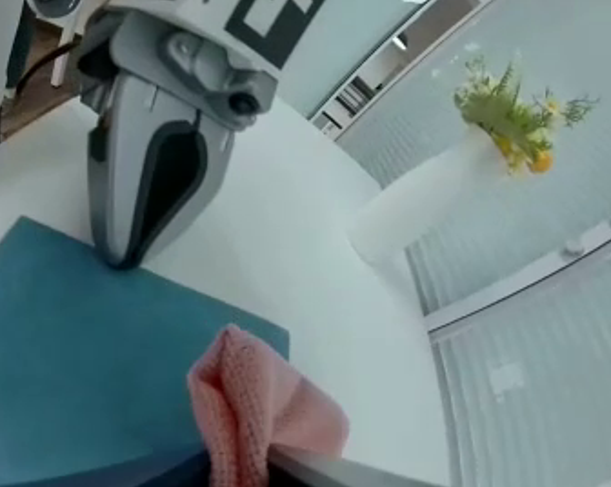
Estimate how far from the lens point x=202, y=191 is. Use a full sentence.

Point x=202, y=191 appears at a camera distance of 6.8 inches.

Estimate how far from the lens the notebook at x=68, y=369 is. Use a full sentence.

The notebook at x=68, y=369 appears at a camera distance of 3.6 inches.

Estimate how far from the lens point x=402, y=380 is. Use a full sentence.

Point x=402, y=380 appears at a camera distance of 12.4 inches.

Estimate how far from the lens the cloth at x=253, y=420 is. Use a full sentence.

The cloth at x=253, y=420 appears at a camera distance of 2.5 inches.

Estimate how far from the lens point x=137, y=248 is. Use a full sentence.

Point x=137, y=248 appears at a camera distance of 5.5 inches.

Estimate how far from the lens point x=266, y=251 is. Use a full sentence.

Point x=266, y=251 appears at a camera distance of 10.6 inches.

